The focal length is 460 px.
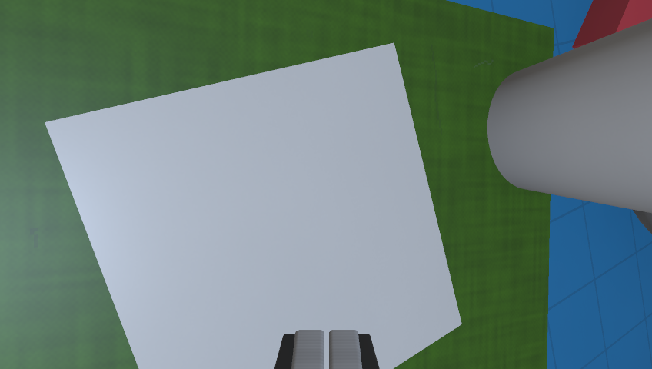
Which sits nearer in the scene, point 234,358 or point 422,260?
point 234,358

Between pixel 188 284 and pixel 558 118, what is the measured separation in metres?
0.126

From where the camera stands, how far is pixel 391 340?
15.0 centimetres

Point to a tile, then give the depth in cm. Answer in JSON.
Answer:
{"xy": [264, 214], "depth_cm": 12.8}

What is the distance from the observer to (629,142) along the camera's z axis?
0.428ft

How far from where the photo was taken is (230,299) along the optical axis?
12.4 centimetres

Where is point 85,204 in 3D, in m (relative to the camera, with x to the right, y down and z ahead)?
(-0.056, 0.005, 0.106)

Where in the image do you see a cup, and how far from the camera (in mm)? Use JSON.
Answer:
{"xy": [580, 122], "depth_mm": 143}

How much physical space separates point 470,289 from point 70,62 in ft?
0.508

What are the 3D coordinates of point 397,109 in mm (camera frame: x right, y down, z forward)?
(23, -24, 149)

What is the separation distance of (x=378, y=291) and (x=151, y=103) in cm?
8.8

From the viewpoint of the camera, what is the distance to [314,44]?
0.475ft

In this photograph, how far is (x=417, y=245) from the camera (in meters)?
0.155

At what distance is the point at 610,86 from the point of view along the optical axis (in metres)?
0.135

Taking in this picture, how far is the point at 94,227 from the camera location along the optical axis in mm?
107

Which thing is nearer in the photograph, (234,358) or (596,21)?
(234,358)

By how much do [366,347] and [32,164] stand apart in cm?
8.9

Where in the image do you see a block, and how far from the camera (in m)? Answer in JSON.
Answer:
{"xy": [611, 18], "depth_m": 0.200}

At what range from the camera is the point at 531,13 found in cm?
19.6
